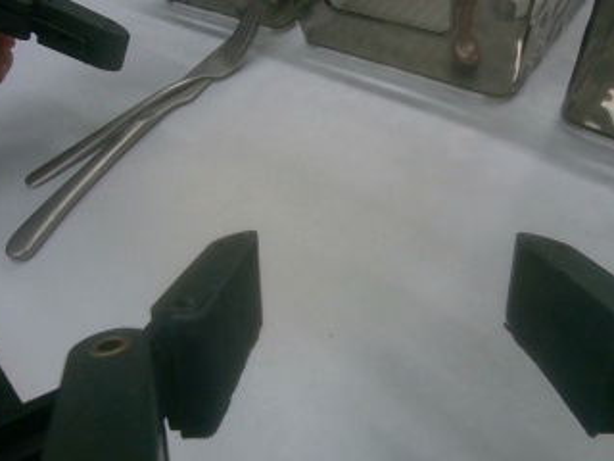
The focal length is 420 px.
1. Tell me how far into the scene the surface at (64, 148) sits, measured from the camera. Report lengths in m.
0.291
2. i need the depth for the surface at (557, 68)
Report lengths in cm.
21.6
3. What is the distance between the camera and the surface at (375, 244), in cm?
18.9
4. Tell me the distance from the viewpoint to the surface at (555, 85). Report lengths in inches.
8.3
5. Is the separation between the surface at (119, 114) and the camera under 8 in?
No
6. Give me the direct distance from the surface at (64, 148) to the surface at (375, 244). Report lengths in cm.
22.4
